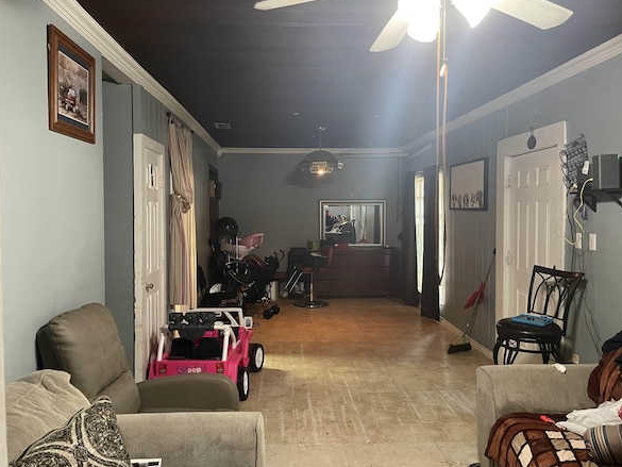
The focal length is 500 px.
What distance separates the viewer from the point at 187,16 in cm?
258

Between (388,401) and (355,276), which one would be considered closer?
(388,401)

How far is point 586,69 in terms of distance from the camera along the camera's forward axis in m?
3.27

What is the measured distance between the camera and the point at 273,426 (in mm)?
3292

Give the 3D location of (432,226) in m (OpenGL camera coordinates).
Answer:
(1.54, 0.09, -6.36)

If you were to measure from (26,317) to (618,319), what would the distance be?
3158mm

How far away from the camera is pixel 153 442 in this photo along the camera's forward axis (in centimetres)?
178

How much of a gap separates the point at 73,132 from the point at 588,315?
10.8 feet

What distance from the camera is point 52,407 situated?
1638 mm

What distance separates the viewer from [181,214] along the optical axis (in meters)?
4.54

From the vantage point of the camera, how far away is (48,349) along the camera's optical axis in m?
2.08

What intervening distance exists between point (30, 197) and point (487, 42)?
2555 mm

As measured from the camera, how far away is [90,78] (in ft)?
8.97

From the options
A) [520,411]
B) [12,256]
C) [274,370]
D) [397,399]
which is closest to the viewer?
[12,256]

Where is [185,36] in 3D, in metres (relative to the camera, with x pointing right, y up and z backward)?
(-0.72, 1.13, -2.89)

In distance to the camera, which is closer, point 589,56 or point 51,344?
point 51,344

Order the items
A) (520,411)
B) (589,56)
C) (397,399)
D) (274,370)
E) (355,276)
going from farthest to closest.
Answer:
(355,276) > (274,370) > (397,399) > (589,56) > (520,411)

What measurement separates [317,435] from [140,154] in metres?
2.22

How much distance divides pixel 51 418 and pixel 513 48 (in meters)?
3.04

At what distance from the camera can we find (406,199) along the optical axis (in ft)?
25.2

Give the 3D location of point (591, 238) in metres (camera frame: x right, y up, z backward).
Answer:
(1.85, -0.03, -3.28)

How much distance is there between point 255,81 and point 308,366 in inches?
98.2

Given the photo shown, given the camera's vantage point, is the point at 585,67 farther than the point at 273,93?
No
